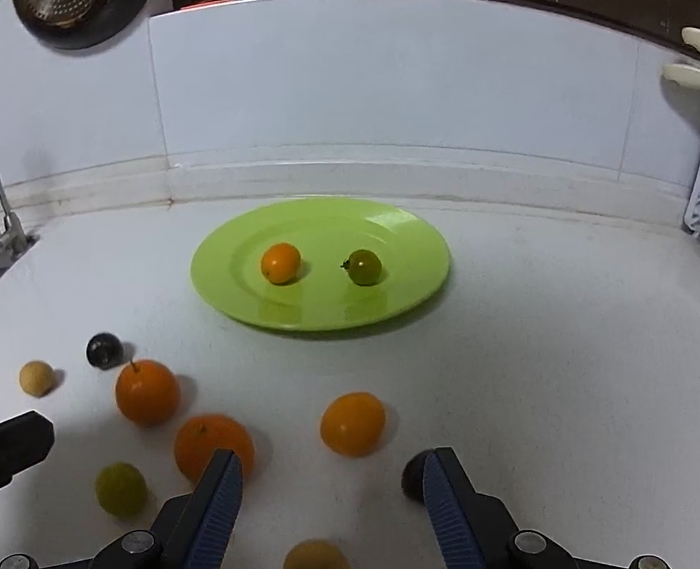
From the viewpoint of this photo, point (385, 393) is 26 cm away.
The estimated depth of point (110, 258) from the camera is 41 cm.
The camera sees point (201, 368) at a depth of 28 cm.
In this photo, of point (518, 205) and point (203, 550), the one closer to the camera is point (203, 550).
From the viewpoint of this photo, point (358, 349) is 29 cm away.
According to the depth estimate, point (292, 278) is 36 cm from the camera.
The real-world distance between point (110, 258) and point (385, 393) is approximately 33 cm.
